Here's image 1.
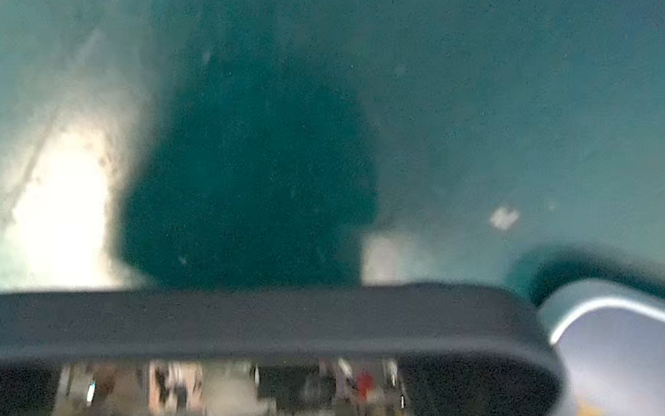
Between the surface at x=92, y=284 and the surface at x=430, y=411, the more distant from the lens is the surface at x=92, y=284.
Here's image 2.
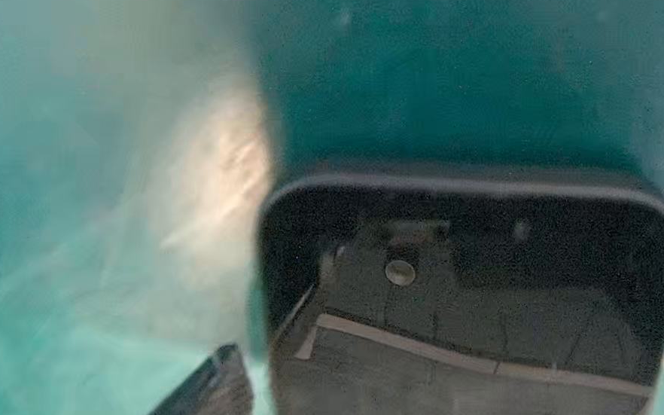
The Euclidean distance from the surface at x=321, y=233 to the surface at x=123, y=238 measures 40 millimeters.
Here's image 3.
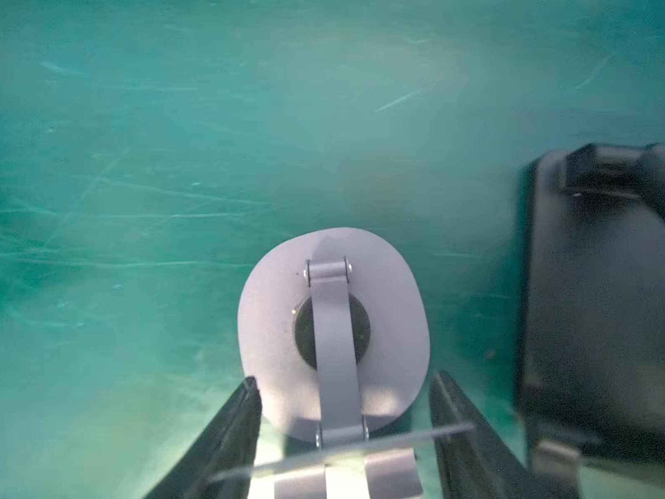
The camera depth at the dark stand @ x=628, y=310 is 114 millimeters.
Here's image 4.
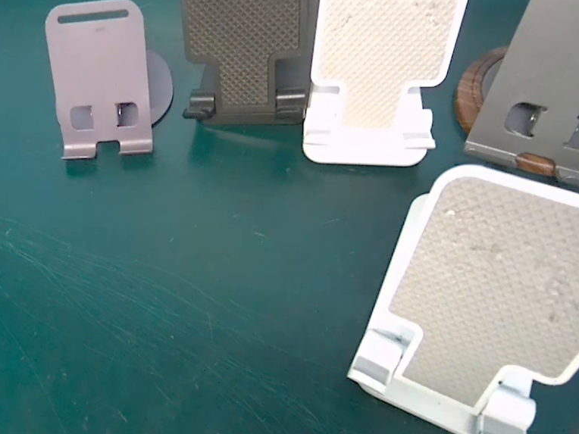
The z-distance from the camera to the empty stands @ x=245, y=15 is 290 millimeters.
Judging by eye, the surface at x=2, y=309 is 248 millimeters from the camera.
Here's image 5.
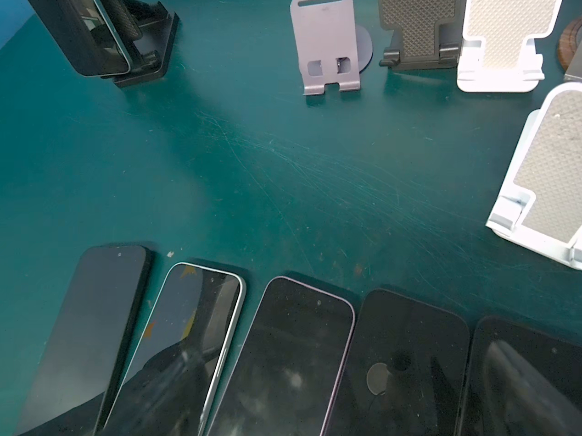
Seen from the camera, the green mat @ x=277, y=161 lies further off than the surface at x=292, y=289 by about 53 millimeters.
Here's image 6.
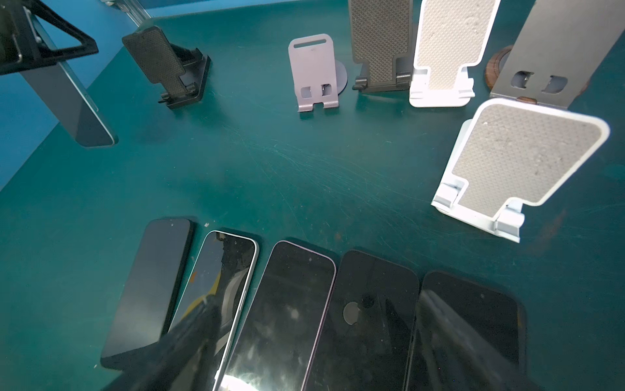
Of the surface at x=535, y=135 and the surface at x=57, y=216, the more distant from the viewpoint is the surface at x=57, y=216.
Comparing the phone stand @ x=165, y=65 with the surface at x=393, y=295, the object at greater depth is the phone stand @ x=165, y=65.
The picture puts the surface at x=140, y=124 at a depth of 403 millimeters.
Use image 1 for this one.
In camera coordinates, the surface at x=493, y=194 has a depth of 128 millimeters.
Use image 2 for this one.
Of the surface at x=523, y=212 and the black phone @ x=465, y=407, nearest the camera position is the surface at x=523, y=212.
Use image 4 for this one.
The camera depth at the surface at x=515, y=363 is 218 millimeters.
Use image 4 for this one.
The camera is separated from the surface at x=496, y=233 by 198 millimeters.
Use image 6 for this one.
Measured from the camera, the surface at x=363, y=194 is 244 millimeters away.
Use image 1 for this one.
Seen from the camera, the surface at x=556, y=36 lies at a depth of 115 millimeters.
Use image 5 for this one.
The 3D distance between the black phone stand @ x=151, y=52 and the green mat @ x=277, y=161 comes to 234 millimeters.
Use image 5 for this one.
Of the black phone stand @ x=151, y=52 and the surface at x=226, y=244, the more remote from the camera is the black phone stand @ x=151, y=52.
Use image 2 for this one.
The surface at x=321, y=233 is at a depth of 91 millimeters.
